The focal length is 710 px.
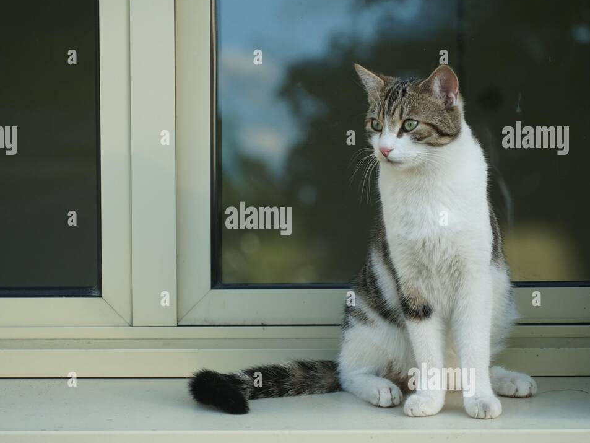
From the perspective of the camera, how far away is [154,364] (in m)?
2.18

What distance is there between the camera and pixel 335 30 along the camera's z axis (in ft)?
8.68

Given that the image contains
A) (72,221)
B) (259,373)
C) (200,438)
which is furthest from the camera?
(72,221)

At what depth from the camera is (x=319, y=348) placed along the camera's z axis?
2242mm

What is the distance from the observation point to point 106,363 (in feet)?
7.12

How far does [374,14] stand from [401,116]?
1.07 metres

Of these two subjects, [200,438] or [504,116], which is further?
[504,116]

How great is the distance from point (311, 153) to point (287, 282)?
51 centimetres

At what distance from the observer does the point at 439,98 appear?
1.77m

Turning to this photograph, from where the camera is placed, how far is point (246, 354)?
220cm

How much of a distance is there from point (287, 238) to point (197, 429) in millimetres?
1115

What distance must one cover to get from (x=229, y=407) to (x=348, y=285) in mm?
803

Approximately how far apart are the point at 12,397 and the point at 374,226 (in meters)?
1.16

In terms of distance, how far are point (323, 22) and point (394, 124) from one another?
3.26 feet

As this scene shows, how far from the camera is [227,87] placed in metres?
2.51

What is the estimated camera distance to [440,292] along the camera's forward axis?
1.77 meters

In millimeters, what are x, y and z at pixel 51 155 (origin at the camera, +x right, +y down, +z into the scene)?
(-1182, -321, 3408)

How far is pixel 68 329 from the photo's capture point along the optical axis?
88.7 inches

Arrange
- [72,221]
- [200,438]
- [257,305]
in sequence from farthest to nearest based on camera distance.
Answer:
[72,221], [257,305], [200,438]

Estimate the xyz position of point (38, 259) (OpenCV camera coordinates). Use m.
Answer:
(-1.19, 0.18, 3.26)

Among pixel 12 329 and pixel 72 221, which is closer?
pixel 12 329

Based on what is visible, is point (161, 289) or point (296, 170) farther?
point (296, 170)

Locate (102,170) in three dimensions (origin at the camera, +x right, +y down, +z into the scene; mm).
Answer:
(-618, -163, 2264)
